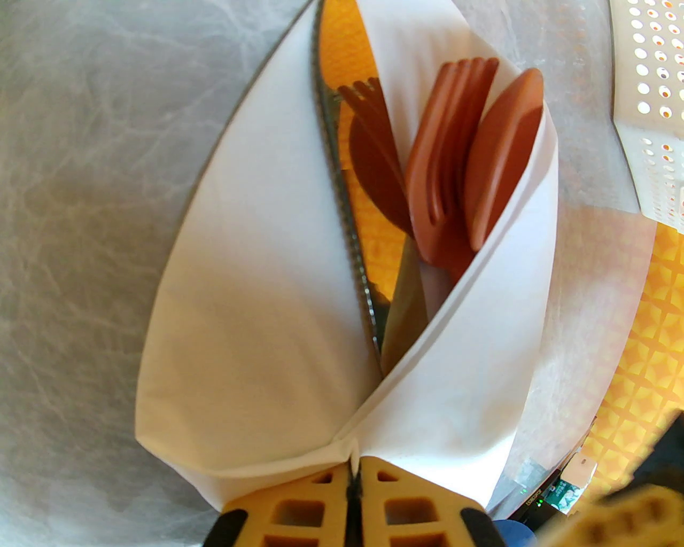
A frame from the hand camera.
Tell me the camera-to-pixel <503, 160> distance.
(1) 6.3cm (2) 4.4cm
1
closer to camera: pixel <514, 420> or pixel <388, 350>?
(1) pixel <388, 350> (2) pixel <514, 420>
1
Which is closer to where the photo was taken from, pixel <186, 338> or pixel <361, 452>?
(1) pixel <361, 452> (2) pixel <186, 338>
2
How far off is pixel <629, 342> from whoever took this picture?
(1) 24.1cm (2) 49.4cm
2
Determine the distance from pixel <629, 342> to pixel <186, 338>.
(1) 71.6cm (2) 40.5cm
1
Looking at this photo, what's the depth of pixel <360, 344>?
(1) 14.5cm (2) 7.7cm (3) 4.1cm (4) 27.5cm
2
